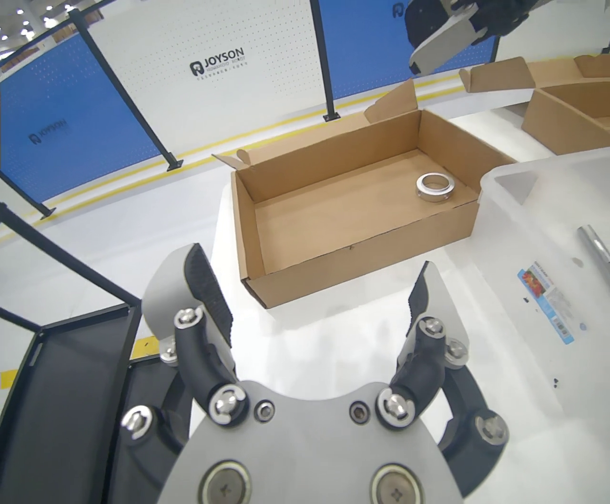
Quick one: depth of the spot at pixel 149,123?
(1) 317.9 centimetres (2) 670.7 centimetres (3) 1415.3 centimetres (4) 150.7 centimetres
4
Estimate the distance between the camera and the spot at pixel 249,133.
(1) 61.8 centimetres (2) 103.2 centimetres (3) 37.0 centimetres (4) 172.4 centimetres
4
How far does the camera sit from the spot at pixel 497,275?
(1) 21.1 centimetres (2) 12.7 centimetres
1
From where the camera is, is the spot at pixel 502,130 the more distant one compared to the spot at pixel 537,211?
(1) Yes (2) No
1
